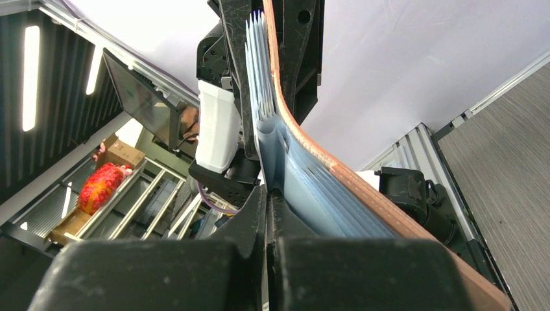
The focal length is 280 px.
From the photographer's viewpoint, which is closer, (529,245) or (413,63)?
(529,245)

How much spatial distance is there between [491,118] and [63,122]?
4.17m

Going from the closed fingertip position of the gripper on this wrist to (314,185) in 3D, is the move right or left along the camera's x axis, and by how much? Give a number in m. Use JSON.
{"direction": "right", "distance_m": 0.020}

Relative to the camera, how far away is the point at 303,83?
0.632ft

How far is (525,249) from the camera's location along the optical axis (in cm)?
34.9

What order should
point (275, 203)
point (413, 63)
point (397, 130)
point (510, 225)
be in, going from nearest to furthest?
point (275, 203), point (510, 225), point (413, 63), point (397, 130)

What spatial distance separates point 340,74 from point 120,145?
399.3cm

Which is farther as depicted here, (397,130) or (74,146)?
(74,146)

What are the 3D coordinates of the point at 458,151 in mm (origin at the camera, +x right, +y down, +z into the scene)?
(356, -15, 528)

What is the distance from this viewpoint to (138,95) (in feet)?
2.19

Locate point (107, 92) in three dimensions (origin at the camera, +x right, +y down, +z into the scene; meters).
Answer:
(-2.278, -0.917, 3.860)

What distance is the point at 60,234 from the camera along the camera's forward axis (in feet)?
10.70

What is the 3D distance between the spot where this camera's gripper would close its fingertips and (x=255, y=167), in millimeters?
345

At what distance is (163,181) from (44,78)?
6.324 feet

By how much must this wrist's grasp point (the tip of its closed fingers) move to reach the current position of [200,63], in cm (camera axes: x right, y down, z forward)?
(-7.6, -12.4, 16.2)

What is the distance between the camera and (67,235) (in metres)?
3.27

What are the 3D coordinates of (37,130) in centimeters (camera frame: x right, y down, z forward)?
(-261.7, -31.8, 309.8)

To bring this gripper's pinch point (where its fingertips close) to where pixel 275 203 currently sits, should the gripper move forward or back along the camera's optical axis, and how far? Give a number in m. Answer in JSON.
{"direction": "back", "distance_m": 0.035}

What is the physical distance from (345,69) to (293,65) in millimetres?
508

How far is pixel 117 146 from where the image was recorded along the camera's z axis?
389.6 cm

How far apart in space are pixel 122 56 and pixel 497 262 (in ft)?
2.76

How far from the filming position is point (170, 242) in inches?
1.35

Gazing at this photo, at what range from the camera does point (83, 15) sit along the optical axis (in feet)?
2.18

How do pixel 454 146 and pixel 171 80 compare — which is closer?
pixel 454 146

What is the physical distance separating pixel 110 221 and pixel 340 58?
12.808 feet

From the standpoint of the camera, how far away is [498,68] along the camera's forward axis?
0.57m

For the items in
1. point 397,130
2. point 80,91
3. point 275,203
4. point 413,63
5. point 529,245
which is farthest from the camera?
point 80,91
